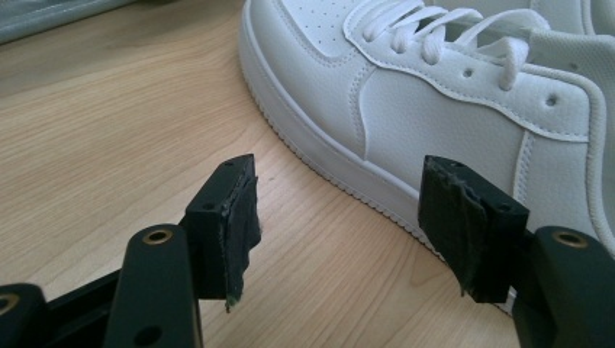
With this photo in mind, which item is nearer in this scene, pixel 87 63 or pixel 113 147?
pixel 113 147

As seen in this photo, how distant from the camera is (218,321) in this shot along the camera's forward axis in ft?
0.458

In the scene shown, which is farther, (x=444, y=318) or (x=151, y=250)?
(x=444, y=318)

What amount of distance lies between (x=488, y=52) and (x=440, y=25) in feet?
0.101

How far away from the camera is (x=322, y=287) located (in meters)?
0.158

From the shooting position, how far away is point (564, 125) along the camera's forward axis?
11.3 cm

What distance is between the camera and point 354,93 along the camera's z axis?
15.4 cm

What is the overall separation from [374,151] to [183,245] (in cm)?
11.2

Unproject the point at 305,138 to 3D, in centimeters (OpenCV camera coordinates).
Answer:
(-0.1, -2.0, 17.7)

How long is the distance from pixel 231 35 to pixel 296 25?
8.0 cm

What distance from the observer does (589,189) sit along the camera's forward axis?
115mm

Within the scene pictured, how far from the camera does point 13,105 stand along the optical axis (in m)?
0.162

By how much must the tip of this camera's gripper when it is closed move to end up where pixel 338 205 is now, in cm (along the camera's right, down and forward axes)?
(0.8, 1.6, 7.0)

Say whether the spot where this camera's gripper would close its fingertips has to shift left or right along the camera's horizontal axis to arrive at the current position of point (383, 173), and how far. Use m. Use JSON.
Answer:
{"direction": "right", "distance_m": 0.029}

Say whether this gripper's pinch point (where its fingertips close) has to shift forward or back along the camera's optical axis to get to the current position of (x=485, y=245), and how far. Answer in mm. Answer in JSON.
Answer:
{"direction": "back", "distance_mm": 39}

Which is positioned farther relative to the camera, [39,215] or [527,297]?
[39,215]

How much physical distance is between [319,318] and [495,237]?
103 mm

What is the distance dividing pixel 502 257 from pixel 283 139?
0.454ft

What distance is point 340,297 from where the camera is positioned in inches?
6.20

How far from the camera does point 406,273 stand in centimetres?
17.2

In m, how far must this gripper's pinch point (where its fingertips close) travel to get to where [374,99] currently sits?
0.060

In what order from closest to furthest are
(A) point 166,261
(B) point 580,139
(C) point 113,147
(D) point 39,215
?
1. (A) point 166,261
2. (B) point 580,139
3. (D) point 39,215
4. (C) point 113,147

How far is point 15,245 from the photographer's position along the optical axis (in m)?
0.134

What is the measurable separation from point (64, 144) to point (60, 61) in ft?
0.190

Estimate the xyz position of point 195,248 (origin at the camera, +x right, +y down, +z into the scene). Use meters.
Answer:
(-0.026, 0.017, 0.072)

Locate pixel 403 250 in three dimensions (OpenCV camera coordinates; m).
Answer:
(0.055, 0.043, 0.179)

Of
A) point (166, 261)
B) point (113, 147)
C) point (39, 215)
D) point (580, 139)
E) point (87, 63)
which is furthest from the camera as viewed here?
point (87, 63)
